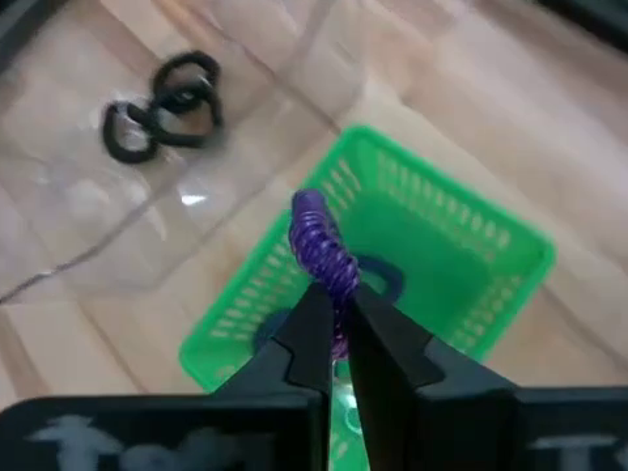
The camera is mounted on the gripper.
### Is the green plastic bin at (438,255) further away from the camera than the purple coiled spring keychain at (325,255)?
yes

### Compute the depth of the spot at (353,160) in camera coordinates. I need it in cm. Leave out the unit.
23

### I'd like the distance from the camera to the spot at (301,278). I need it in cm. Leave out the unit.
26

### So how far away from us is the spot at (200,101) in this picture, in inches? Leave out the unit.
12

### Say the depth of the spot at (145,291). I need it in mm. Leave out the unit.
292

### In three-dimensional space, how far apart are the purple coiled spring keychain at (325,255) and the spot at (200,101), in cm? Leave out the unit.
24

